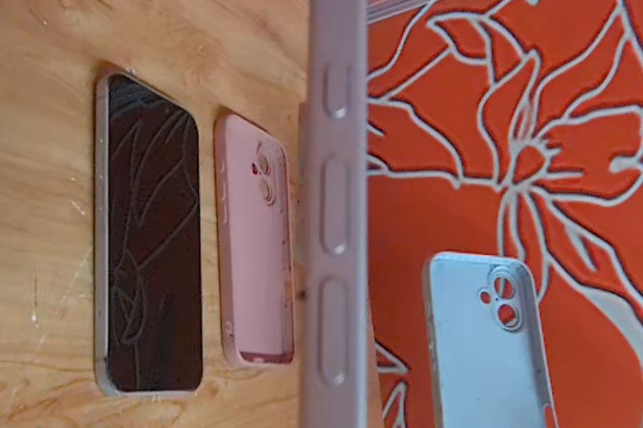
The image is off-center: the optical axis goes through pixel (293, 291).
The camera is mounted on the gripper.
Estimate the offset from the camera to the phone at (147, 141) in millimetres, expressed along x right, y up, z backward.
-84, 65, -327
